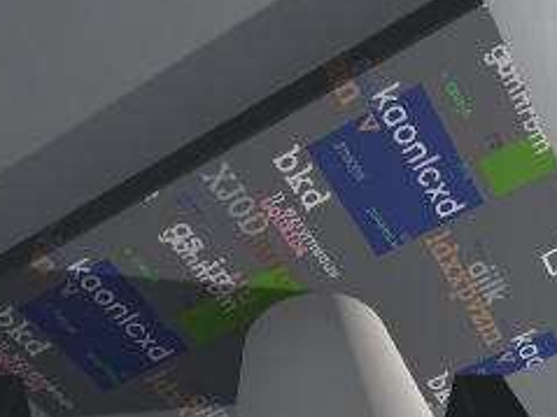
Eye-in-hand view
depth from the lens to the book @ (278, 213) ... 22.6 cm.
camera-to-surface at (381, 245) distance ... 23.6 cm.
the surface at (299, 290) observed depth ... 24.4 cm.
